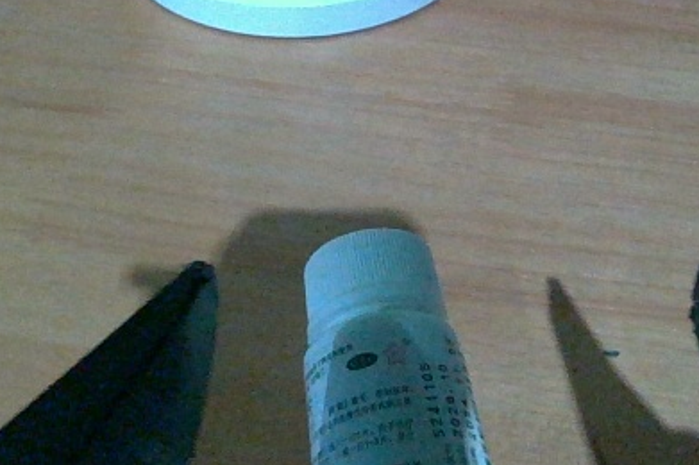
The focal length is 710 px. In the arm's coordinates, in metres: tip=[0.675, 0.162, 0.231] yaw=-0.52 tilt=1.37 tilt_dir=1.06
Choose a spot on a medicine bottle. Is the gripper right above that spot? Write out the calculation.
Medicine bottle: at (392, 410)
Going straight down, the gripper lands at: (439, 391)
Offset right in the image ≈ -0.008 m
Offset up in the image ≈ -0.004 m
Image right, in the arm's axes = (cos(yaw), sin(yaw)) = (cos(-0.52), sin(-0.52)) = (0.868, -0.497)
Image up, in the arm's axes = (-sin(yaw), cos(yaw)) = (0.497, 0.868)
Move = offset right × image right + offset up × image up = -0.008 × (0.868, -0.497) + (-0.004) × (0.497, 0.868) = (-0.009, 0.001) m
Target = tip + move = (0.675, 0.162) + (-0.009, 0.001) = (0.666, 0.163) m
Distance to move = √((-0.009)² + 0.001²) = 0.009 m
Lined up (within 0.02 m)? 0.009 < 0.02, so yes
